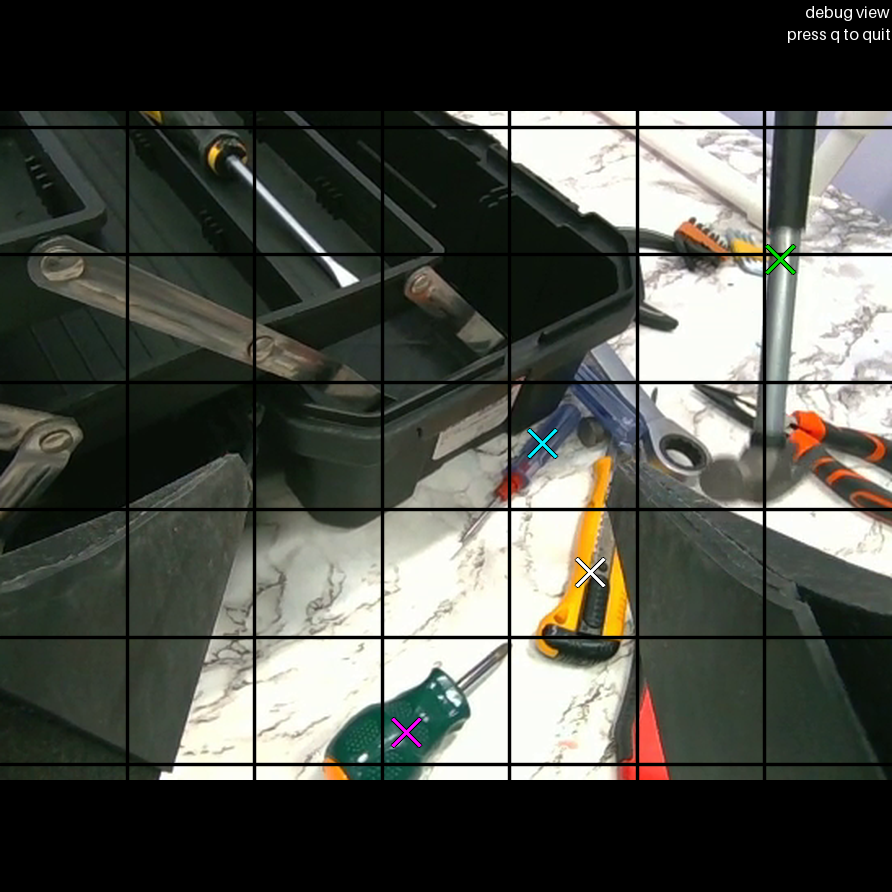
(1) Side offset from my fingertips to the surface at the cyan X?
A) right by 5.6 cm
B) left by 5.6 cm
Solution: A
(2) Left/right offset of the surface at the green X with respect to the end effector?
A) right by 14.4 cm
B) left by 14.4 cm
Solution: A
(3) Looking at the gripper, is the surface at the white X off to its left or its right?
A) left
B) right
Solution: B
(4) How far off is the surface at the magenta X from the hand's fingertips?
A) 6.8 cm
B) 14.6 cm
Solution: B
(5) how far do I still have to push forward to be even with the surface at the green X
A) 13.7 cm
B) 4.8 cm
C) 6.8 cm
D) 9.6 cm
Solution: A
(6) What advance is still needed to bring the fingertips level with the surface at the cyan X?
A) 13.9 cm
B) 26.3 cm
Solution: A
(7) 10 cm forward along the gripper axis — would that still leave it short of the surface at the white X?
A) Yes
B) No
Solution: B
